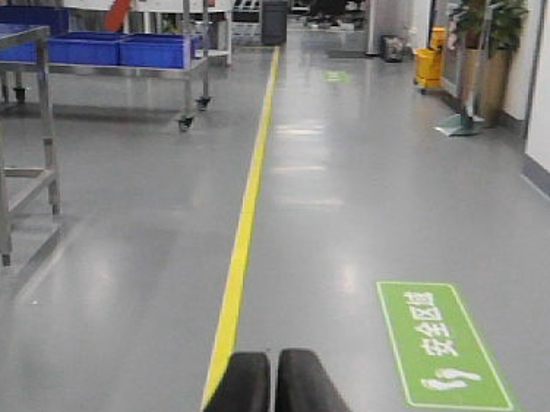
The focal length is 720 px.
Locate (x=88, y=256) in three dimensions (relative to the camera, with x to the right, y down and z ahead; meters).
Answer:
(-0.679, 0.185, 2.632)

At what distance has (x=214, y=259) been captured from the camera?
266.0 cm

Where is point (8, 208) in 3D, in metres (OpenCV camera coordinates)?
(-0.928, 0.008, 2.523)

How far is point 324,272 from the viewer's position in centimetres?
258.1

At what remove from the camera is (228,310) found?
7.432 feet

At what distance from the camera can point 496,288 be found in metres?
2.462

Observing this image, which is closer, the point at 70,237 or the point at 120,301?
the point at 120,301

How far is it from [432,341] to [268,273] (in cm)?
67.3

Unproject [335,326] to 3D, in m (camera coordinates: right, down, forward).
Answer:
(0.185, 0.369, 2.192)

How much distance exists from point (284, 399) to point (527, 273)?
104.80 inches

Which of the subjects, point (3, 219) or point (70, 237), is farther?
point (70, 237)

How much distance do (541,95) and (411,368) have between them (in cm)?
221.2

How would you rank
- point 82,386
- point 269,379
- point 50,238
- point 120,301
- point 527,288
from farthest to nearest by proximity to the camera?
point 50,238
point 527,288
point 120,301
point 82,386
point 269,379

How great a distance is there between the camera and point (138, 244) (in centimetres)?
275.5

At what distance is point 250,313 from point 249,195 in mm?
1223

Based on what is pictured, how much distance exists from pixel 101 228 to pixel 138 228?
145mm

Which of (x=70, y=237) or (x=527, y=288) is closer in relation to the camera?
(x=527, y=288)

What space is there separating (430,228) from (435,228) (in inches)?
0.72

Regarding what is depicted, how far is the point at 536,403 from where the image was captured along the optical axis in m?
1.808

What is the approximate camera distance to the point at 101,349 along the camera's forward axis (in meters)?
2.004

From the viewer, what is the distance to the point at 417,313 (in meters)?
2.266

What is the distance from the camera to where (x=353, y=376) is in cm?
192.9

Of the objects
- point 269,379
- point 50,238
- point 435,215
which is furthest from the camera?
point 435,215
